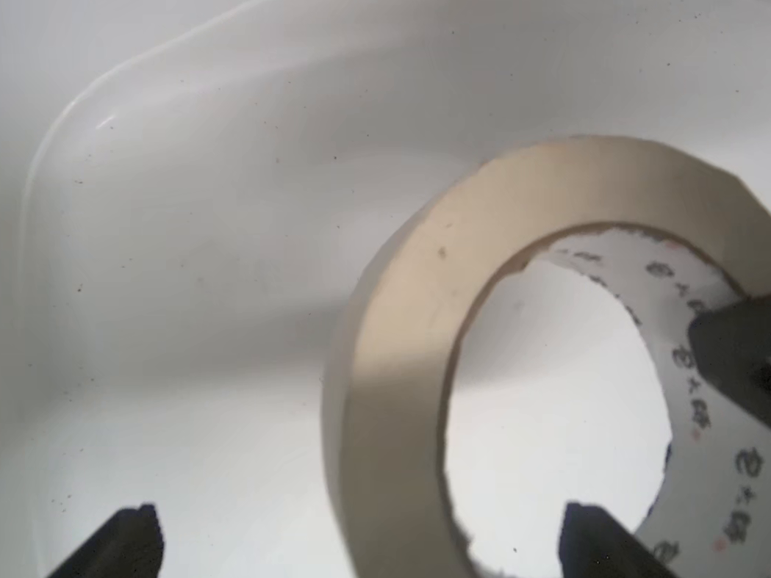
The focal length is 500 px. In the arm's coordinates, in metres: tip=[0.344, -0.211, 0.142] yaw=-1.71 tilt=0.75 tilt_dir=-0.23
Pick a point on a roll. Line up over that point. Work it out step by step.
Roll: pixel (768, 535)
Where the gripper would land: (352, 523)
Gap right in the image ≈ 0.099 m
Gap up in the image ≈ -0.007 m
Image right, in the arm's axes = (cos(yaw), sin(yaw)) = (cos(-1.71), sin(-1.71)) = (-0.139, -0.990)
Image up, in the arm's axes = (-sin(yaw), cos(yaw)) = (0.990, -0.139)
Move = gap right * image right + gap up * image up = 0.099 * (-0.139, -0.990) + (-0.007) * (0.990, -0.139) = (-0.021, -0.097) m
New position = tip + move = (0.344, -0.211) + (-0.021, -0.097) = (0.323, -0.308) m
Length of the move = sqrt((-0.021)^2 + (-0.097)^2) = 0.099 m
Lined up before the move (within 0.02 m)? 0.099 >= 0.02, so no
